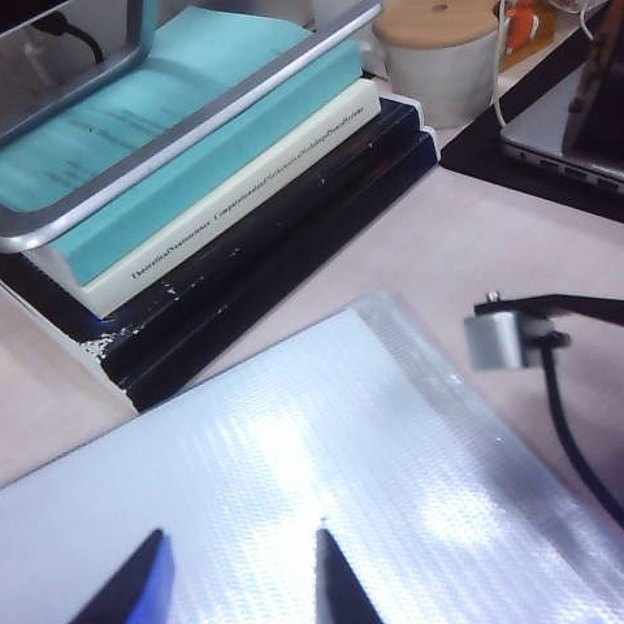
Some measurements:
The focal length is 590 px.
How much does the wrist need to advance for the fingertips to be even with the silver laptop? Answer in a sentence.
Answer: Depth-wise, along the approach, the silver laptop lies in front of the fingers by 0.358 m.
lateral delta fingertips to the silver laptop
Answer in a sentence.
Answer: The left/right displacement of the silver laptop relative to the tool tip is 0.168 m to the right.
